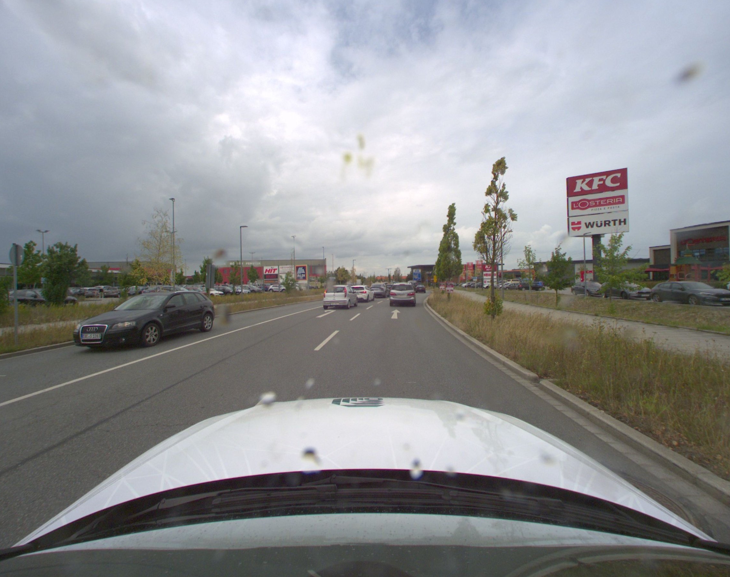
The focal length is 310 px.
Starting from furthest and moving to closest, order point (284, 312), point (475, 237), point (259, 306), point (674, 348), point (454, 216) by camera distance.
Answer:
point (454, 216) > point (259, 306) > point (284, 312) > point (475, 237) > point (674, 348)

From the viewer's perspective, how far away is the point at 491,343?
738 centimetres

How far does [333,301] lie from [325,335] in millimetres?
9433

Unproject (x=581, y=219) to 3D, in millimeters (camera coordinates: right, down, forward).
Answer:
(37455, -11792, 55376)

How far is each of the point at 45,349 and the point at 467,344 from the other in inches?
429

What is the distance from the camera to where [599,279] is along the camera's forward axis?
63.3ft

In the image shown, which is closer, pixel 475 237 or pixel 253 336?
pixel 253 336

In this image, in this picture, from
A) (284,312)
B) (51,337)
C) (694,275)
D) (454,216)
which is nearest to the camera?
(51,337)

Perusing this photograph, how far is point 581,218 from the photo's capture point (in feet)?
182

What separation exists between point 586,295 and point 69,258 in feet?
138

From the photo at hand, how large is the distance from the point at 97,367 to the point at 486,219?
11275mm

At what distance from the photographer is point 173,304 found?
33.7ft

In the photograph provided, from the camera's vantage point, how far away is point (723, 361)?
4813mm

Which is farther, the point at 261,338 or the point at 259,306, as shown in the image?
the point at 259,306

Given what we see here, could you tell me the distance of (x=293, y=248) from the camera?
144 ft

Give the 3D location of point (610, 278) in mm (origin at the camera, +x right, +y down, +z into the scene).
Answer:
(13558, -542, 17863)

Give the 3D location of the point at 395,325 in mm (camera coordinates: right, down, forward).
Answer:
(1115, 1336, 11646)

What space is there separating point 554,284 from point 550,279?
1267 millimetres

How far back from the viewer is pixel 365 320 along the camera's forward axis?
1328 centimetres

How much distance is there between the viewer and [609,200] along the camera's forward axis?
53425 mm

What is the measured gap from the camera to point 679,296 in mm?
20263

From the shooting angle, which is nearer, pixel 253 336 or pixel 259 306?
pixel 253 336

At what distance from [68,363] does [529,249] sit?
35.1 metres
